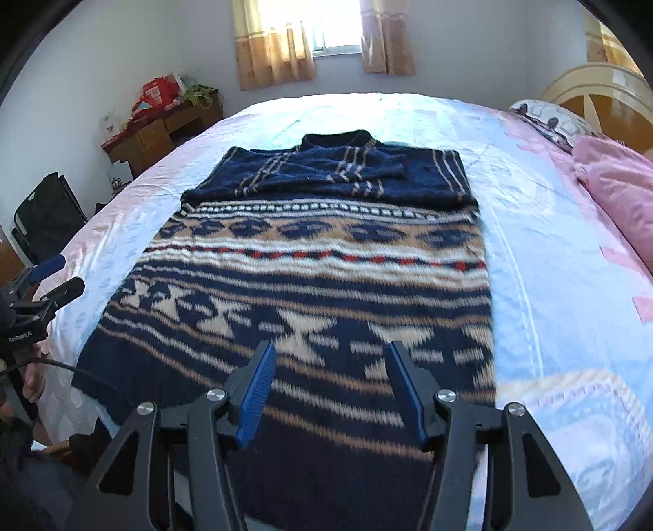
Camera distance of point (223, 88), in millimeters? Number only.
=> 1793
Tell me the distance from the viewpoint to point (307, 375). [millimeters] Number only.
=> 156
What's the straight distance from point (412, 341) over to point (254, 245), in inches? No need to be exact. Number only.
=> 8
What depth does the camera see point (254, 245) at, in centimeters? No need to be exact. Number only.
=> 27
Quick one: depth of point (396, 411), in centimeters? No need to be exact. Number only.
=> 13
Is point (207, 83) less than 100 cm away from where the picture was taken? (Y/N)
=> N
